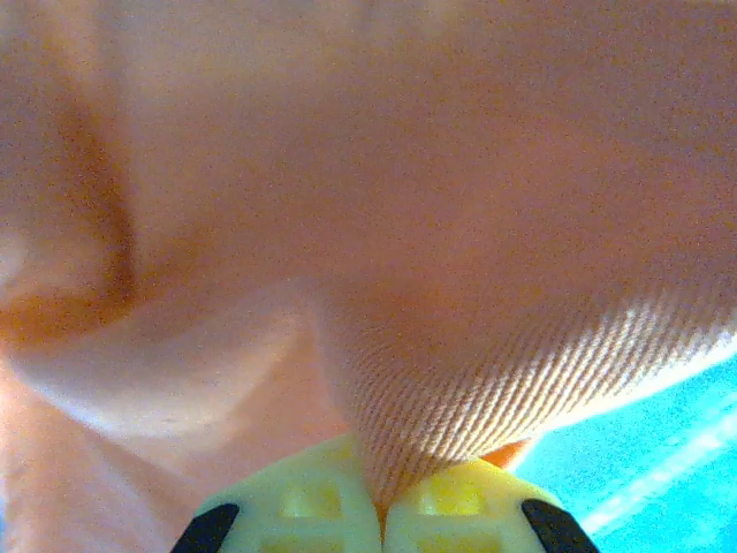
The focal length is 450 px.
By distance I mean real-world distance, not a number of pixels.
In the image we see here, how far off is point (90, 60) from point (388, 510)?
16.7 centimetres

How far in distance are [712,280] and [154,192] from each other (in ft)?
0.521

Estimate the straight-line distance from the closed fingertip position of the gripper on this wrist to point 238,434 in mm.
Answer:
86

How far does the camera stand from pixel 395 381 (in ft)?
0.260

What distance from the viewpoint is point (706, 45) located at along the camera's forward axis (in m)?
0.084

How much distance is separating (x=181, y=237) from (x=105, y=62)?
0.204 feet

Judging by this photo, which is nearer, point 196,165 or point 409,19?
point 409,19

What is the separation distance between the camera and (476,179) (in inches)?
4.43

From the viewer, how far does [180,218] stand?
15.4 centimetres

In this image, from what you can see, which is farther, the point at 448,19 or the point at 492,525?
the point at 448,19

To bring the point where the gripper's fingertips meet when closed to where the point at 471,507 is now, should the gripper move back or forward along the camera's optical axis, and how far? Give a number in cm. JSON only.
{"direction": "back", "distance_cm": 2.5}

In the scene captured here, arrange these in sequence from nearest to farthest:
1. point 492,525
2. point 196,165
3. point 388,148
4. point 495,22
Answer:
point 492,525 → point 495,22 → point 388,148 → point 196,165

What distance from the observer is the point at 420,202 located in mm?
119

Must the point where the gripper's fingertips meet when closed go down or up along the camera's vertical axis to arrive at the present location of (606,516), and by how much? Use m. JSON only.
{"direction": "down", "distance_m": 0.030}

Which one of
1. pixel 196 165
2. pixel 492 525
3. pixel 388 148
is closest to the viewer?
pixel 492 525

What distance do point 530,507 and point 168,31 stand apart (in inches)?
6.11

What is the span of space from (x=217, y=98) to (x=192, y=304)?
68mm

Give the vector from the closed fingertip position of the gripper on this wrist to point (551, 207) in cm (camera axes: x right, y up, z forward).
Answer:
(3.9, 5.2, 0.9)

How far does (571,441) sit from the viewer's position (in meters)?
0.119

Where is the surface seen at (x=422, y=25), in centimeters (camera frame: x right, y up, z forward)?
(1.2, 6.0, 10.7)

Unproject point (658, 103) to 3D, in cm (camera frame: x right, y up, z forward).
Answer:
(5.9, 3.6, 9.2)

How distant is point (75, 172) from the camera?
16.1cm

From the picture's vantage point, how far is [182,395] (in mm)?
156

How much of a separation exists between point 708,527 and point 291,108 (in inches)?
6.14

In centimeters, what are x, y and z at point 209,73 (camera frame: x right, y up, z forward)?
(-5.0, 6.2, 13.6)

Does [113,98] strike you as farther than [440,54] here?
Yes

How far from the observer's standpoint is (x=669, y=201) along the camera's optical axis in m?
0.089
